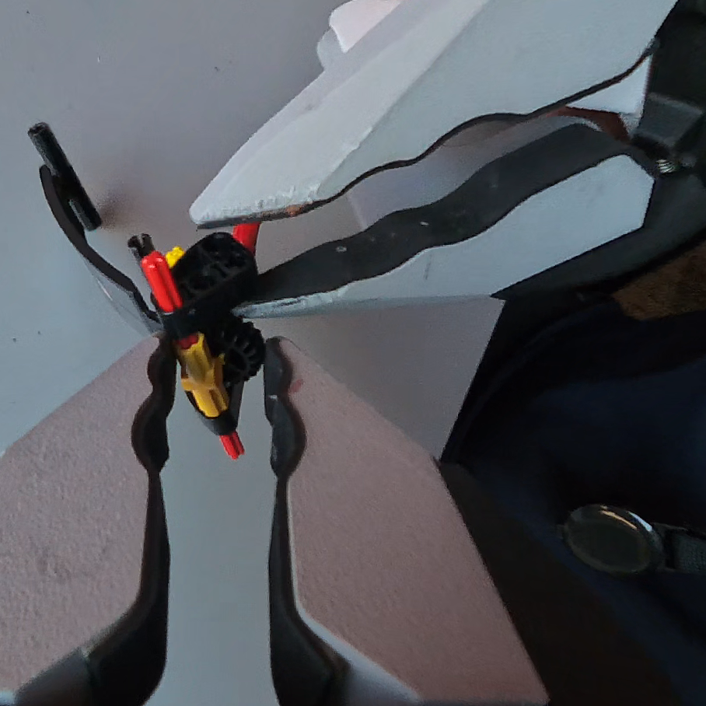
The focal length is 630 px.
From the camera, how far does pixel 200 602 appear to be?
21.1cm

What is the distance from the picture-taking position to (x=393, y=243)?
14.9 cm

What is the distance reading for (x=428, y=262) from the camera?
147mm

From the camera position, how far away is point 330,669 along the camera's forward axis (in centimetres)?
6.7

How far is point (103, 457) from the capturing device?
8.9cm

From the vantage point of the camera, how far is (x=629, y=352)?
1.127ft

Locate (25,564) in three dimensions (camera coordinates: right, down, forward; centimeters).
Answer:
(-4.1, 2.6, 6.9)

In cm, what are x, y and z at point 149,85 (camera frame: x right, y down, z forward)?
(-8.5, -10.7, 25.1)

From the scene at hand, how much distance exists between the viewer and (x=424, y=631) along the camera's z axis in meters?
0.071

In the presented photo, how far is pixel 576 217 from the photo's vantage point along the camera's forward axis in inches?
6.36

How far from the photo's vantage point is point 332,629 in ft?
0.226

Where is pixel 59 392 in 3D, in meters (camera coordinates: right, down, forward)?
(-0.107, 0.014, 0.208)
